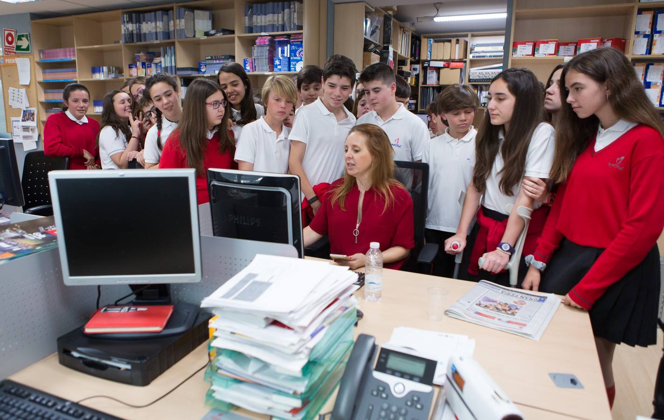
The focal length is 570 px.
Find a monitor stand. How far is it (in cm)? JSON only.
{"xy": [159, 297], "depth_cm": 160.5}
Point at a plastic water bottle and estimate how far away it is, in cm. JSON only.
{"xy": [373, 273], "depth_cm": 177.4}
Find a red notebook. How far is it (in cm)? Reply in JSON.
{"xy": [128, 319], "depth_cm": 149.5}
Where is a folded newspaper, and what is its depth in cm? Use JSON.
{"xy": [506, 309], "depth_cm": 172.6}
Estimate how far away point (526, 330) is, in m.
1.58
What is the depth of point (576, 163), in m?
1.91
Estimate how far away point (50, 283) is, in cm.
147.7
